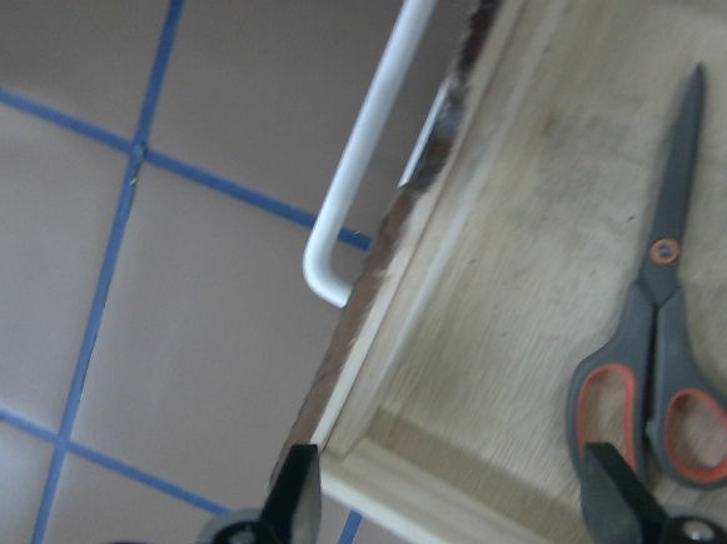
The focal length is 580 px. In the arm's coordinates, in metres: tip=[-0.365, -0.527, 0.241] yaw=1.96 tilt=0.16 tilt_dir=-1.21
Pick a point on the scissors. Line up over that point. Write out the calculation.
Scissors: pixel (648, 353)
Where the gripper would land: (469, 393)
Error right in the picture ≈ 0.078 m
Error up in the picture ≈ 0.025 m
Picture right, in the arm's axes = (cos(yaw), sin(yaw)) = (cos(1.96), sin(1.96)) = (-0.379, 0.925)
Picture up, in the arm's axes = (-sin(yaw), cos(yaw)) = (-0.925, -0.379)
Move = error right * picture right + error up * picture up = 0.078 * (-0.379, 0.925) + 0.025 * (-0.925, -0.379) = (-0.053, 0.063) m
Target = tip + move = (-0.365, -0.527) + (-0.053, 0.063) = (-0.418, -0.464) m
Distance to move = sqrt((-0.053)^2 + 0.063^2) = 0.082 m
Already lined up (within 0.02 m)? 0.082 >= 0.02, so no
